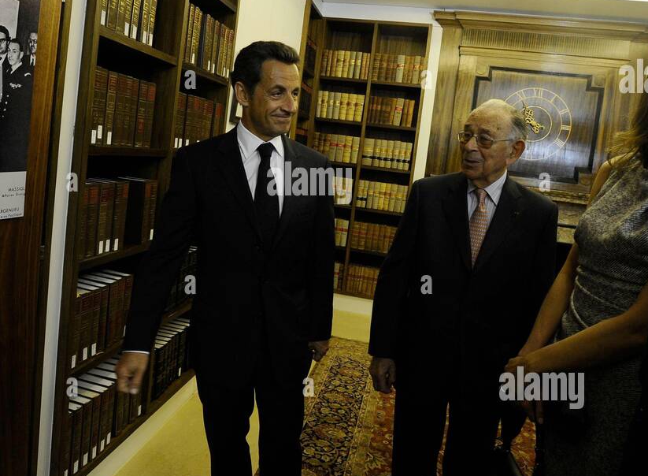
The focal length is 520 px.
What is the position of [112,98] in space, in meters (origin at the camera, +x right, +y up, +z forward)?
(-0.83, 0.55, 1.98)

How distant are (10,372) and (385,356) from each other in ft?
4.05

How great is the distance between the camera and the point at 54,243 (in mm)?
1778

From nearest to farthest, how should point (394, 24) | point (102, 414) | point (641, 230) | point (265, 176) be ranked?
point (641, 230)
point (265, 176)
point (102, 414)
point (394, 24)

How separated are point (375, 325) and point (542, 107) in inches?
164

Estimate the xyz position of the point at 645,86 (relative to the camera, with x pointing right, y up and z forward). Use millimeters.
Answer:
(848, 403, 1382)

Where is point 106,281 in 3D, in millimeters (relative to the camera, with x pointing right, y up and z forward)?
(-917, -182, 2166)

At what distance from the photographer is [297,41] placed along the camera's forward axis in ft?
14.7

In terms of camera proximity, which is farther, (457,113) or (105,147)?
(457,113)

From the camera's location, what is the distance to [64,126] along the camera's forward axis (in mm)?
1741

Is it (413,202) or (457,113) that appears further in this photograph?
(457,113)

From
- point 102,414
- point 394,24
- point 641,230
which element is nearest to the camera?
point 641,230

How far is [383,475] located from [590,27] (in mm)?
4507

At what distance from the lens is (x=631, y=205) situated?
4.30ft

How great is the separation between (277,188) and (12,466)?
4.18 ft

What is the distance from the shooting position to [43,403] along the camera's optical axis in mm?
1835

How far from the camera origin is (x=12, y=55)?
143cm

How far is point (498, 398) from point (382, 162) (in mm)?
3929

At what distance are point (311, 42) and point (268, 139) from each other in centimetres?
348

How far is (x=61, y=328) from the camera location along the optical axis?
1853 millimetres

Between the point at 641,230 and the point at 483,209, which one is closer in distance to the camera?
the point at 641,230

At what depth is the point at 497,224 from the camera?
1.75 metres

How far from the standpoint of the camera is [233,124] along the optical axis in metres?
3.28
